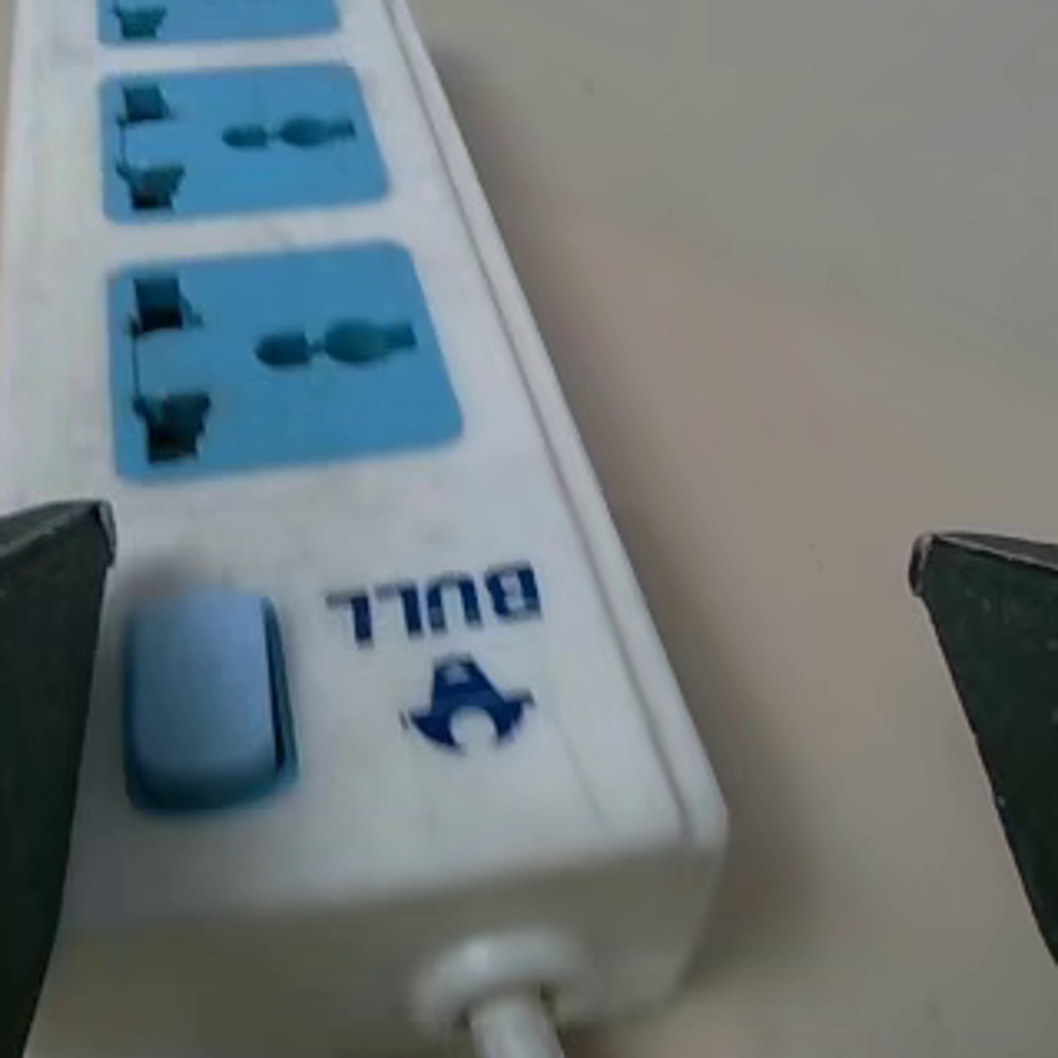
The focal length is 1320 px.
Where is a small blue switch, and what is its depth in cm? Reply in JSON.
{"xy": [210, 727], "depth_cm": 9.6}
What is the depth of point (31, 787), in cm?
8.1
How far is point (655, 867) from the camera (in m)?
0.098
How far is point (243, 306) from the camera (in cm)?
13.7
